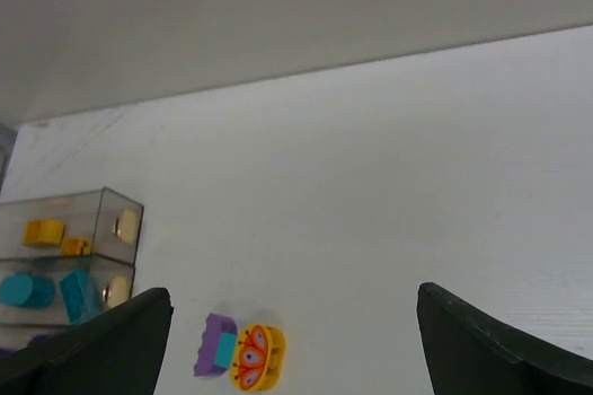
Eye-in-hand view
Operator: What's the left-right separation from the fingertips to the purple lego at (220, 326)?
Robot: Left 8.1cm
Operator: What distance separates the purple lego at (220, 326) from the camera?
Robot: 43.9cm
